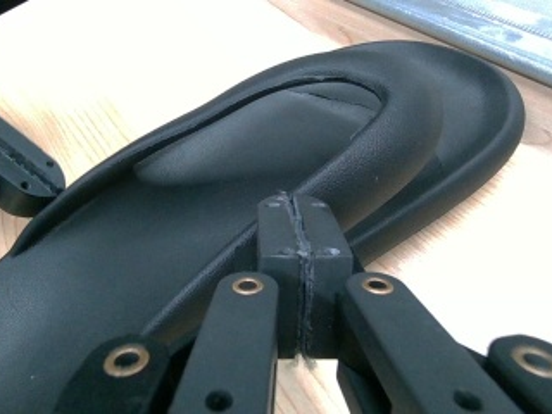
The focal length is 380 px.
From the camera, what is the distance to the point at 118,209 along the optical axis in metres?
0.165

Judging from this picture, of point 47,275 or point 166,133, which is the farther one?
point 166,133

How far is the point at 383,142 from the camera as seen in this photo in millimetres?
119

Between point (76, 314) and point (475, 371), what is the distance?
132 mm

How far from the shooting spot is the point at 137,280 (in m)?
0.145

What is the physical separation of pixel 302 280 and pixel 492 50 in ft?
0.625

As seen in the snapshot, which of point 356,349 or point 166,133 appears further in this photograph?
point 166,133

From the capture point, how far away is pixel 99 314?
5.26 inches

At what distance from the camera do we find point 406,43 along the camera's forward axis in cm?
19.7

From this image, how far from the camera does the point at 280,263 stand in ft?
0.256

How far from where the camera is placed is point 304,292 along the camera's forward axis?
80 mm

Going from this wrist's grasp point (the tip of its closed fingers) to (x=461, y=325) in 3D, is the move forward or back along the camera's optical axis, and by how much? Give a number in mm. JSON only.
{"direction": "forward", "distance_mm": 25}

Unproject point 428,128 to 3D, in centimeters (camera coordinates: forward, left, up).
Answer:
(12.6, -5.0, 2.6)

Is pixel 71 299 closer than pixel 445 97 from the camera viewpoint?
Yes

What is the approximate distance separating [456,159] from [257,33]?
0.168 metres

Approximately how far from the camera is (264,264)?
78 mm

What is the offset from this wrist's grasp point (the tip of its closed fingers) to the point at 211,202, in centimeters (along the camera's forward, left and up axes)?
(5.0, 3.2, 0.8)

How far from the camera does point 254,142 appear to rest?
0.566ft

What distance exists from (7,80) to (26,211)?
0.197 m

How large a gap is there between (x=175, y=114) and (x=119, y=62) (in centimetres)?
8.1

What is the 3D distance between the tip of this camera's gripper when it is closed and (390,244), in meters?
0.053

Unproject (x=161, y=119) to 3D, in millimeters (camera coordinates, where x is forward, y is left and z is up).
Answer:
(226, 70, 53)

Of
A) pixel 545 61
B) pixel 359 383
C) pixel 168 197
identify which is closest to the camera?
pixel 359 383

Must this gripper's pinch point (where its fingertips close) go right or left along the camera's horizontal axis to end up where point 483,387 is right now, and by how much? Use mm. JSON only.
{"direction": "right", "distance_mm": 23}

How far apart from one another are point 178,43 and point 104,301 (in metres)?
0.201

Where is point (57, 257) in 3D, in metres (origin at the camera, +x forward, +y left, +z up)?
(0.153, 0.092, -0.021)

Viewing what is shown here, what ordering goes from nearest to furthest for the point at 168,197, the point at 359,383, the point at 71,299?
the point at 359,383 → the point at 71,299 → the point at 168,197
